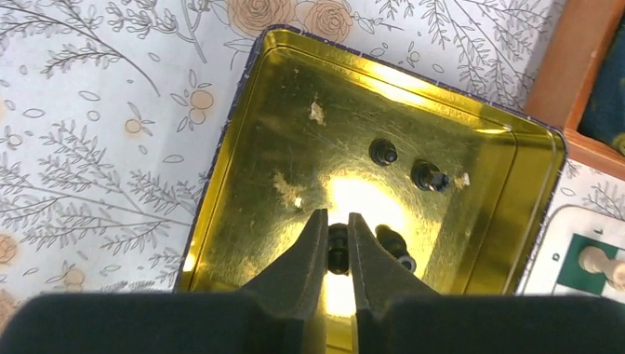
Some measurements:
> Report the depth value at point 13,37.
9.1 in
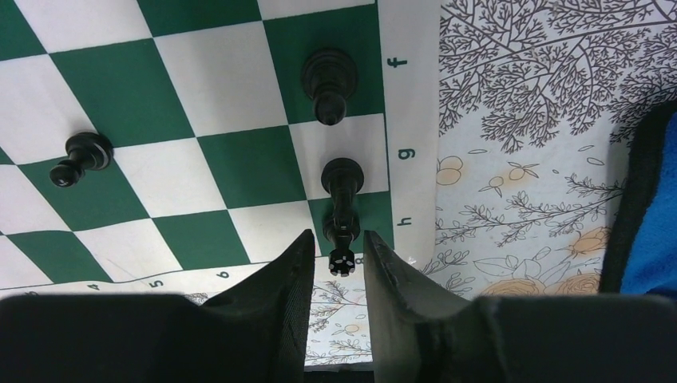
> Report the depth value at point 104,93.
4.8 in
